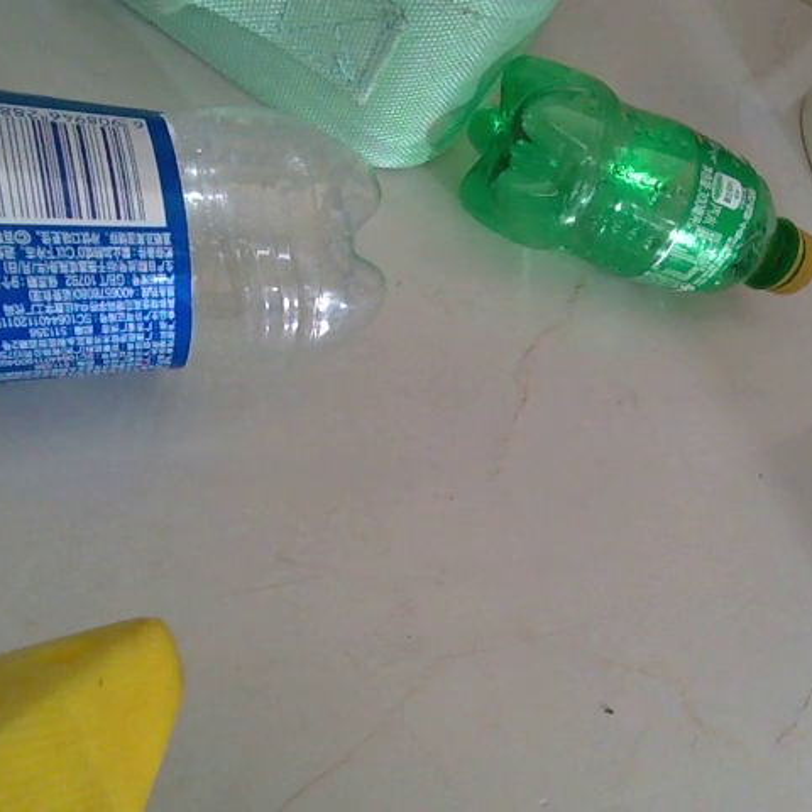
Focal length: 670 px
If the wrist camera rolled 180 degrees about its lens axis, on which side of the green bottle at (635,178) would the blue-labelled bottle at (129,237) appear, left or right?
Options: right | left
right
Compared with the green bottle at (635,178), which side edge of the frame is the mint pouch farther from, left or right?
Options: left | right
right
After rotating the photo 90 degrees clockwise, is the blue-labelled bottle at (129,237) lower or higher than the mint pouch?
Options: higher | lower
higher
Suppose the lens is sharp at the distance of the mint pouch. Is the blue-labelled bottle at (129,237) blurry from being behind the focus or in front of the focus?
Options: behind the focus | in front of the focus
in front of the focus
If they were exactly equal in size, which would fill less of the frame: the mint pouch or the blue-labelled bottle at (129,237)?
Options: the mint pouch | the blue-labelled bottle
the mint pouch
